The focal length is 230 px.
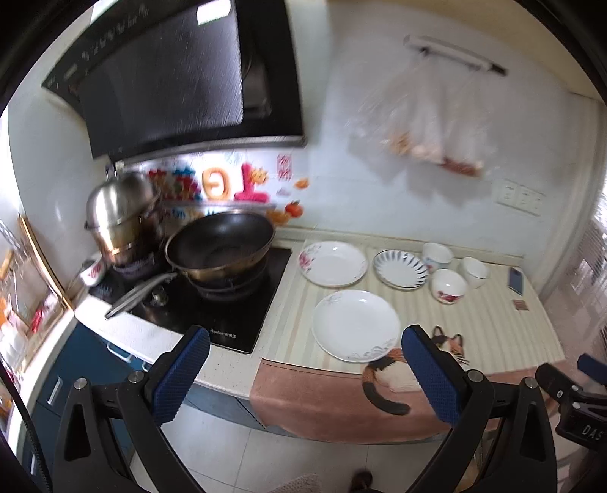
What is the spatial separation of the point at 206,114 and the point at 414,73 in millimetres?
506

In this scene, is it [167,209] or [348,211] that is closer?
[348,211]

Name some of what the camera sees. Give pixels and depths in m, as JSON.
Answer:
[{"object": "cup-shaped bowl", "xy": [436, 255], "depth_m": 0.696}, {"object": "wok", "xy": [220, 243], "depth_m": 0.675}, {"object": "plain white bowl", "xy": [474, 267], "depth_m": 0.649}, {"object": "large white plate", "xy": [356, 325], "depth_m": 0.540}, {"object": "floral plate", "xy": [334, 264], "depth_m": 0.726}, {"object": "red-patterned bowl", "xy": [448, 285], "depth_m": 0.598}]

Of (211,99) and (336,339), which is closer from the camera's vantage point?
(211,99)

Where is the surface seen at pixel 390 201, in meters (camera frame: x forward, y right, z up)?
(0.689, 0.268, 0.176)

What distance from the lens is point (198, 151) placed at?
591 mm

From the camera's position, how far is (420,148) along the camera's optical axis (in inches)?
18.93

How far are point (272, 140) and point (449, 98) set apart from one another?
49.7cm

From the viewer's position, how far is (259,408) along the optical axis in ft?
1.39

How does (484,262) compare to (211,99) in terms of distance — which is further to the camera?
(484,262)

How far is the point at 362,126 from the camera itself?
49.8cm

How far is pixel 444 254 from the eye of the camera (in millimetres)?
682

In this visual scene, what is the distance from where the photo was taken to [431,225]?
2.322ft

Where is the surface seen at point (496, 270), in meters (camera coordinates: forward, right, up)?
(0.681, 0.747, -0.050)

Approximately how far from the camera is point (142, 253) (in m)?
0.62

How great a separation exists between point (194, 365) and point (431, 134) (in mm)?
620

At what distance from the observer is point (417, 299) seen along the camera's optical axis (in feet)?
1.96

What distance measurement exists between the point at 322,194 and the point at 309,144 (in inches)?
6.62
